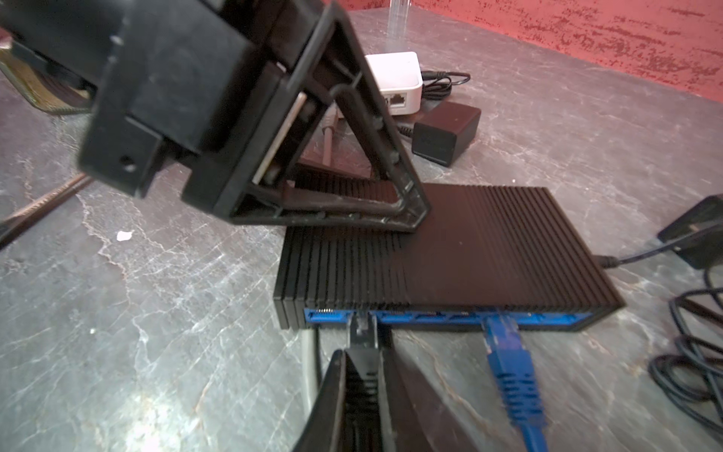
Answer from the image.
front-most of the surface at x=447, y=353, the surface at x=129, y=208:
The surface at x=447, y=353.
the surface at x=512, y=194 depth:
14 centimetres.
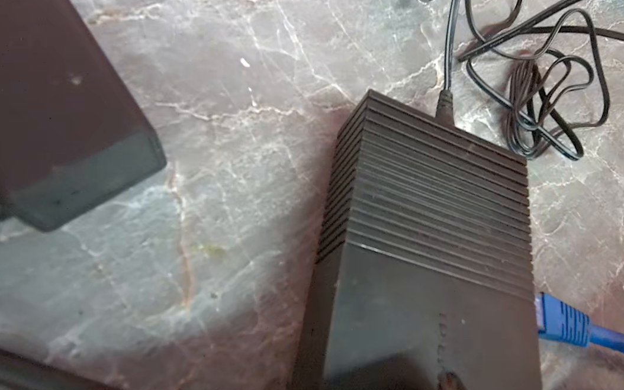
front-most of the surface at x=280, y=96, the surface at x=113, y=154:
The surface at x=113, y=154.
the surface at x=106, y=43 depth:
14 centimetres.
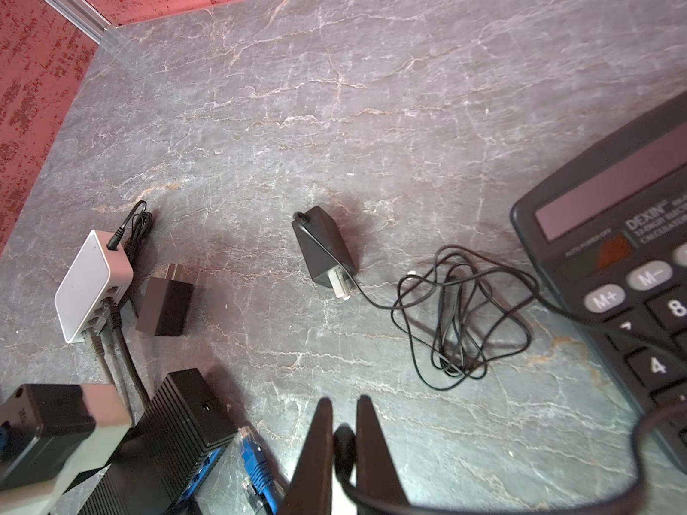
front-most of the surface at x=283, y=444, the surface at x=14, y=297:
The surface at x=283, y=444.
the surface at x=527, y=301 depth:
18 centimetres.
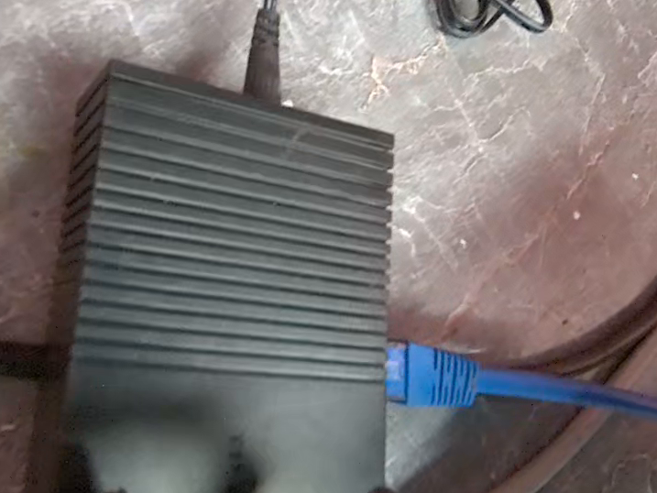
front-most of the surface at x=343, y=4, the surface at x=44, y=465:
The surface at x=44, y=465.
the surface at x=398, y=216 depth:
18 centimetres.
